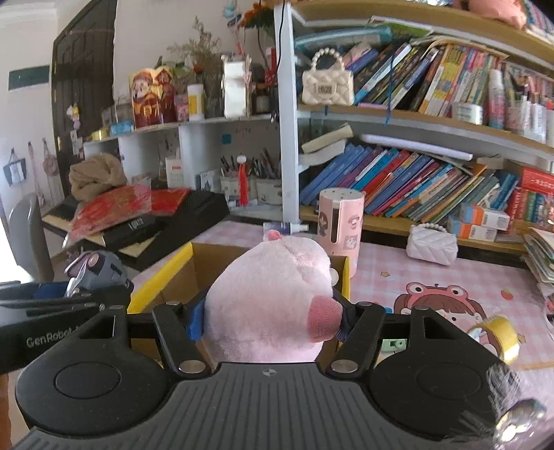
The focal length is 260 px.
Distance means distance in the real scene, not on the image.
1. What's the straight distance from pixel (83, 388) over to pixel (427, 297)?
~0.507 m
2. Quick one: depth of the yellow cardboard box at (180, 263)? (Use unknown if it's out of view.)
~0.355 m
